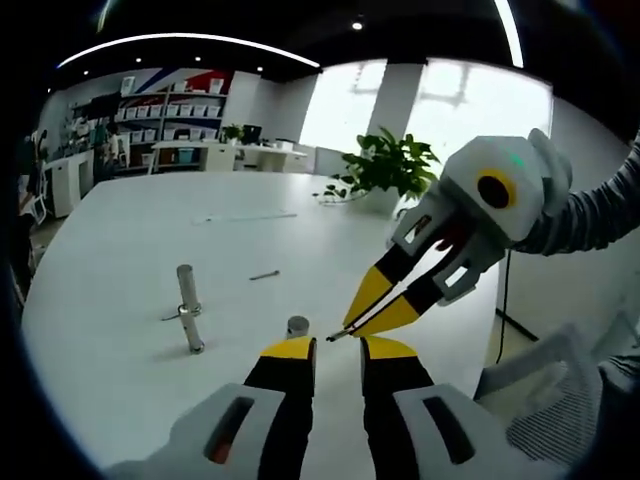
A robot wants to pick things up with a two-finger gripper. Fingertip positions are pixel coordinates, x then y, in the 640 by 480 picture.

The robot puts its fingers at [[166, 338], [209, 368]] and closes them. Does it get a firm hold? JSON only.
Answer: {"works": false, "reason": "misses"}

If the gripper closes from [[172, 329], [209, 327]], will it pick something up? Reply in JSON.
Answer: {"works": true}

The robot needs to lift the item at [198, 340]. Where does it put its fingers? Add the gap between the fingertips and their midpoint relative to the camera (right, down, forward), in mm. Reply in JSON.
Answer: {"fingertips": [[176, 334], [204, 325]], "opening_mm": 32, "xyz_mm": [-139, 82, 159]}

